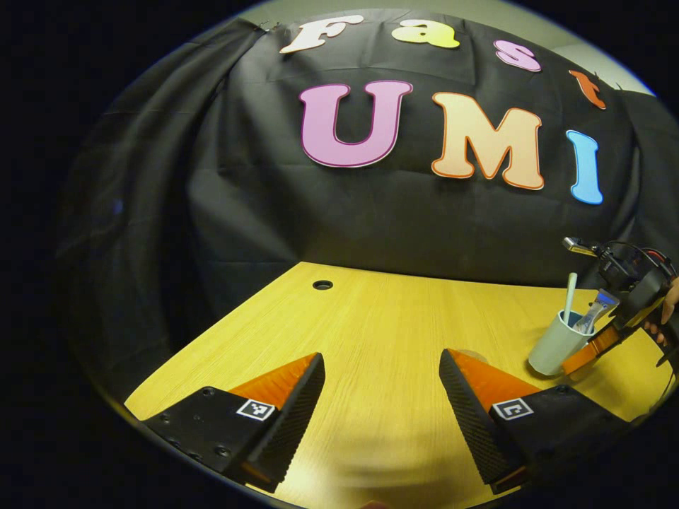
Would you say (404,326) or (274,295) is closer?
(404,326)

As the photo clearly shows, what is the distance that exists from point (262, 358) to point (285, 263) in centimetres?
41.6

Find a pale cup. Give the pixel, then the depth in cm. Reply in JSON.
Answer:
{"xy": [553, 348], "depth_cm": 18.8}

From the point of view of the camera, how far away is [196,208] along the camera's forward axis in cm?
65.7

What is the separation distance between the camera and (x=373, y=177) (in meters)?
0.569

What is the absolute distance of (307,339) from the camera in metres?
0.382

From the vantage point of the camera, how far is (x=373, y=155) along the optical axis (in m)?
0.540

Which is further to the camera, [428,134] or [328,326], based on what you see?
[428,134]

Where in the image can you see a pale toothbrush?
(570, 291)

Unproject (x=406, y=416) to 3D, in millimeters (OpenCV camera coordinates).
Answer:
(72, 238, 212)

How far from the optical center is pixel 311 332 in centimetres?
40.4

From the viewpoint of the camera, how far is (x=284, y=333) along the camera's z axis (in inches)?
15.66

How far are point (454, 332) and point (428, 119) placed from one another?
60.1cm

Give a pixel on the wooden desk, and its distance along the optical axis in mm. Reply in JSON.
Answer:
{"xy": [385, 317], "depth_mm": 457}

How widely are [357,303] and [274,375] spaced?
414 mm

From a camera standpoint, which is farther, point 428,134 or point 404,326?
point 428,134

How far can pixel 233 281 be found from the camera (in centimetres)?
74.1

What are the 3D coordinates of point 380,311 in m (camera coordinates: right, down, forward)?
(0.087, 0.144, 0.482)

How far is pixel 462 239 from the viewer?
573mm

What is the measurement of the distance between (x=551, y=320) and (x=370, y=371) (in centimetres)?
47.6

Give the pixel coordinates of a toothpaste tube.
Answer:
[595, 313]
